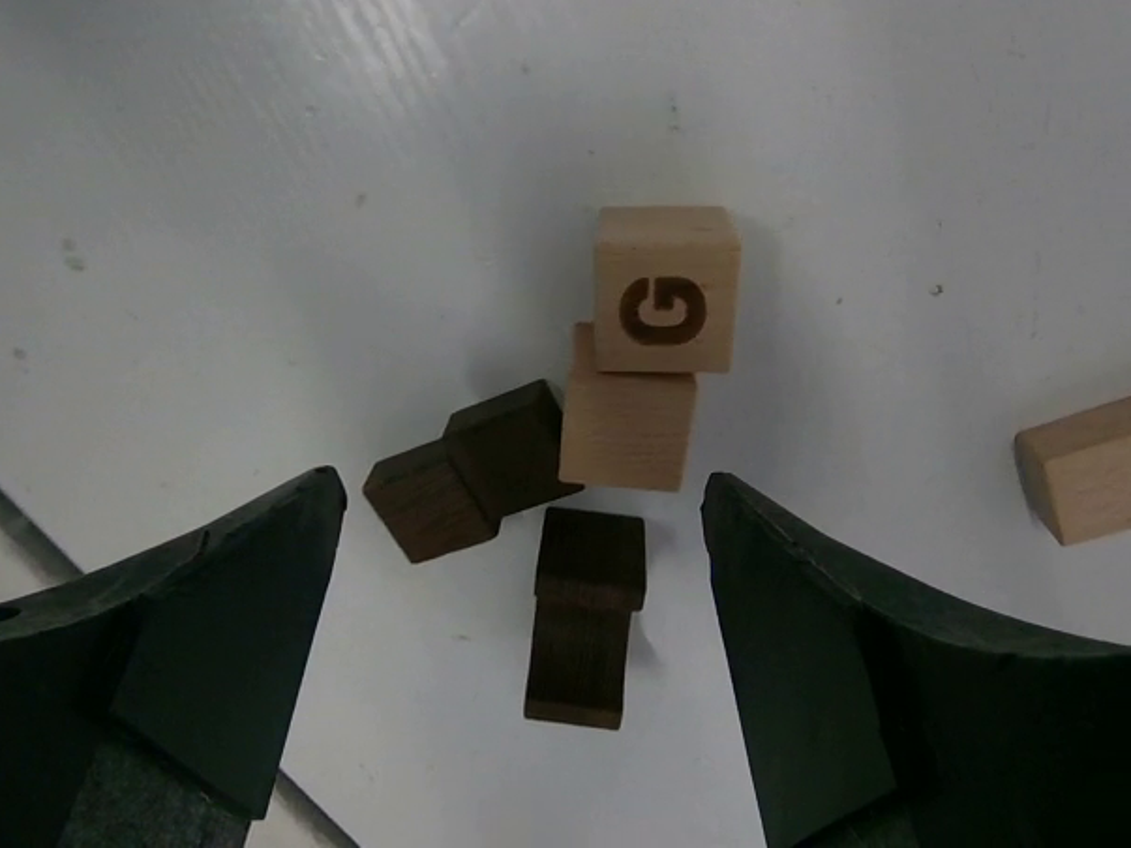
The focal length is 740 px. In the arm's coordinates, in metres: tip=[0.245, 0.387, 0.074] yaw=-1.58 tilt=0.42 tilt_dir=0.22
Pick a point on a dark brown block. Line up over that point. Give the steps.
Dark brown block: pixel (415, 490)
Spot straight below the gripper: (549, 370)
Offset right in the image ~ -0.037 m
Offset up in the image ~ -0.033 m
Image right, in the arm's axes = (cos(yaw), sin(yaw)) = (cos(-1.58), sin(-1.58)) = (-0.009, -1.000)
Image up, in the arm's axes = (-sin(yaw), cos(yaw)) = (1.000, -0.009)
Move = offset right * image right + offset up * image up = -0.037 * (-0.009, -1.000) + (-0.033) * (1.000, -0.009) = (-0.033, 0.037) m
Goal = tip + move = (0.245, 0.387) + (-0.033, 0.037) = (0.212, 0.424) m
Distance to move = sqrt((-0.033)**2 + 0.037**2) = 0.050 m
Lined up before moving (within 0.02 m)? 0.050 >= 0.02, so no
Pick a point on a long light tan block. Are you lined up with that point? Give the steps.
Long light tan block: pixel (629, 421)
Spot straight below the gripper: (549, 370)
Offset right in the image ~ 0.021 m
Offset up in the image ~ 0.001 m
Image right, in the arm's axes = (cos(yaw), sin(yaw)) = (cos(-1.58), sin(-1.58)) = (-0.009, -1.000)
Image up, in the arm's axes = (-sin(yaw), cos(yaw)) = (1.000, -0.009)
Move = offset right * image right + offset up * image up = 0.021 * (-0.009, -1.000) + 0.001 * (1.000, -0.009) = (0.001, -0.021) m
Goal = tip + move = (0.245, 0.387) + (0.001, -0.021) = (0.246, 0.366) m
Distance to move = sqrt(0.001**2 + (-0.021)**2) = 0.021 m
Lined up (within 0.02 m)? 0.021 >= 0.02, so no
